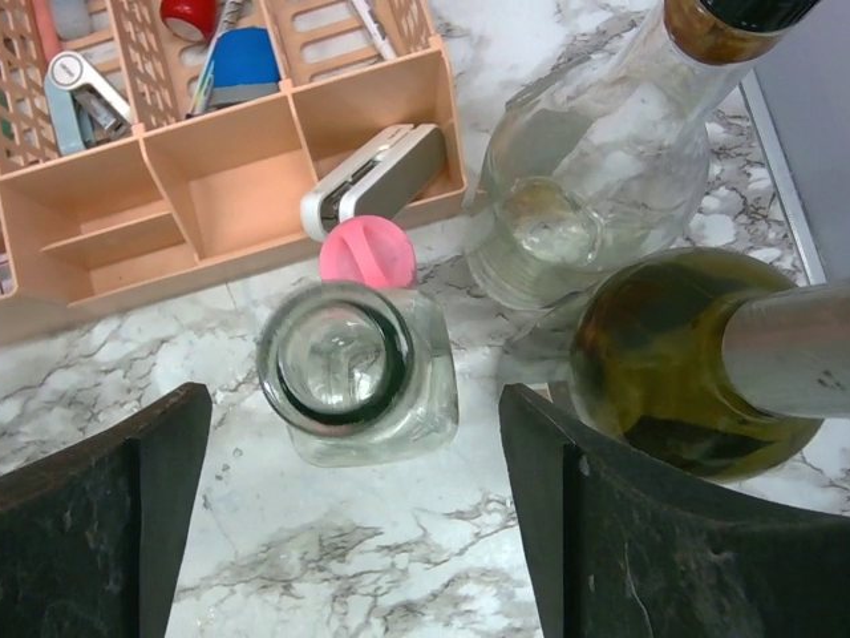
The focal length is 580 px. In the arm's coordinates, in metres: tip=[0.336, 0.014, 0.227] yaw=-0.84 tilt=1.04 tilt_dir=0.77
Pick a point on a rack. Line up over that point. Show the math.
Rack: pixel (149, 226)
Going straight down, the gripper lands at: (391, 408)
Gap right in the picture ≈ -0.136 m
Gap up in the picture ≈ 0.103 m
Picture right, in the arm's axes = (cos(yaw), sin(yaw)) = (cos(-0.84), sin(-0.84)) = (0.667, -0.745)
Picture up, in the arm's axes = (-sin(yaw), cos(yaw)) = (0.745, 0.667)
Move = gap right × picture right + gap up × picture up = -0.136 × (0.667, -0.745) + 0.103 × (0.745, 0.667) = (-0.014, 0.170) m
New position = tip + move = (0.336, 0.014) + (-0.014, 0.170) = (0.322, 0.184) m
Length of the move = √((-0.014)² + 0.170²) = 0.171 m
Already lined up (within 0.02 m)? 0.171 ≥ 0.02, so no
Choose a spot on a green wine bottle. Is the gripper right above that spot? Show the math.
Green wine bottle: pixel (712, 358)
Going straight down, the gripper lands at: (391, 408)
Gap right in the picture ≈ 0.087 m
Gap up in the picture ≈ 0.008 m
Picture right, in the arm's axes = (cos(yaw), sin(yaw)) = (cos(-0.84), sin(-0.84)) = (0.667, -0.745)
Picture up, in the arm's axes = (-sin(yaw), cos(yaw)) = (0.745, 0.667)
Move = gap right × picture right + gap up × picture up = 0.087 × (0.667, -0.745) + 0.008 × (0.745, 0.667) = (0.064, -0.059) m
New position = tip + move = (0.336, 0.014) + (0.064, -0.059) = (0.400, -0.045) m
Length of the move = √(0.064² + (-0.059)²) = 0.087 m
Lined up (within 0.02 m)? 0.087 ≥ 0.02, so no
